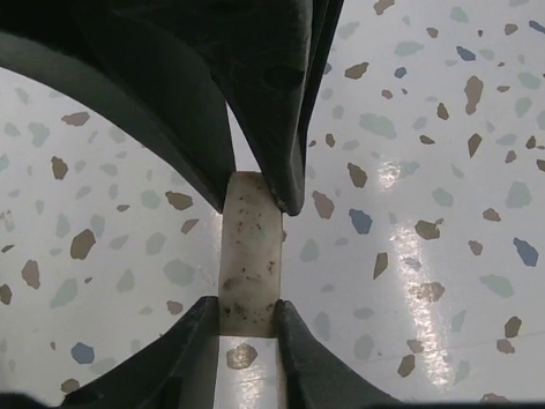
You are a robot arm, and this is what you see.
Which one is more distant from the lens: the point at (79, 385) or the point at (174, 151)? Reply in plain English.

I think the point at (79, 385).

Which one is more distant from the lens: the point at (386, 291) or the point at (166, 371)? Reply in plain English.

I think the point at (386, 291).

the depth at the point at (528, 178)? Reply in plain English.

Depth: 293mm.

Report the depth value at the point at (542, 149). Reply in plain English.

Its depth is about 299mm.

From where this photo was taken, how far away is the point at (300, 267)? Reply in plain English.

The camera is 282mm from the point at (300, 267).

